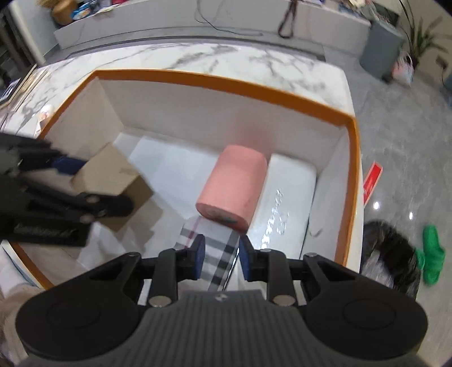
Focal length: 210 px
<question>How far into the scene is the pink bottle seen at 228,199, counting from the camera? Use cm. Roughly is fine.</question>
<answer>about 18 cm</answer>
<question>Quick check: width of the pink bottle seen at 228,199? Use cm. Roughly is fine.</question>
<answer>about 5 cm</answer>
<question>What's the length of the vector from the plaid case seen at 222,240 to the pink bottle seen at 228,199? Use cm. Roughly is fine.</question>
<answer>about 4 cm</answer>
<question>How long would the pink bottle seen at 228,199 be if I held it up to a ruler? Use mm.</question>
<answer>about 78 mm</answer>
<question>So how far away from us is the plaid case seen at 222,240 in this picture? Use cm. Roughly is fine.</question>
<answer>about 20 cm</answer>
